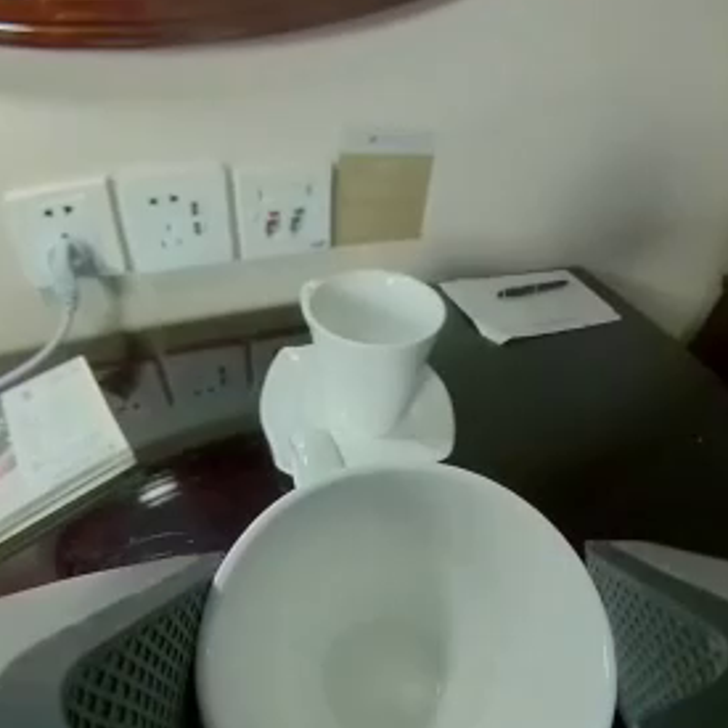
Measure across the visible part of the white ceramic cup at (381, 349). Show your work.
Physical size: about 6.7 cm
Edge pixels: (319, 363), (433, 339)
Size in pixels = sqrt((433 - 319)^2 + (363 - 339)^2) = 116 px
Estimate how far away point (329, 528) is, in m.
0.097
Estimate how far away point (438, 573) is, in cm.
10.5
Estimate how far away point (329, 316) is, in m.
0.253
